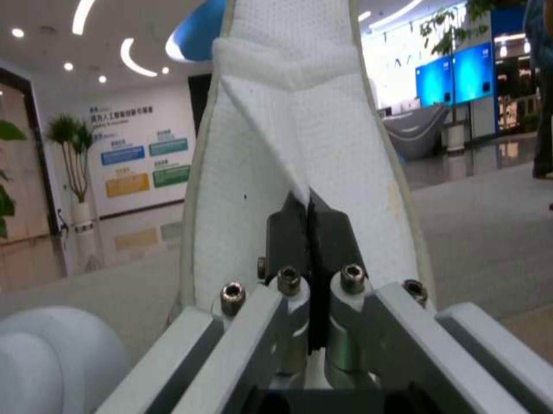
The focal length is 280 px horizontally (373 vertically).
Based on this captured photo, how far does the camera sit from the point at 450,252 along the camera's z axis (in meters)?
1.522

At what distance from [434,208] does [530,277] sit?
1.303m

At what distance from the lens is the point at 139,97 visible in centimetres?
528.2

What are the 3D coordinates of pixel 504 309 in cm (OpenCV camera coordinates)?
(83.5, 28.3, 99.5)

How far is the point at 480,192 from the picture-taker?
251.1 cm

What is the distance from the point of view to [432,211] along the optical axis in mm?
2288

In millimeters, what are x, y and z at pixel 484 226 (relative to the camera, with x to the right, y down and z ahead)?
(1342, 99, 1753)

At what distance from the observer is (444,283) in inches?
48.90

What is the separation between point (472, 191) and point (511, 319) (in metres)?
2.039

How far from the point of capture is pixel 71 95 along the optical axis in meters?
4.983

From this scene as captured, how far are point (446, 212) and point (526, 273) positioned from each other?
43.15 inches

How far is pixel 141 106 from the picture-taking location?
527.6 centimetres

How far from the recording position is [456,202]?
7.796 feet

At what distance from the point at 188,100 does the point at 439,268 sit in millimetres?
5149

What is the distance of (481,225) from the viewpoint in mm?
1787

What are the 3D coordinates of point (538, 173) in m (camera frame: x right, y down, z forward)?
(2.553, -0.243, 2.649)
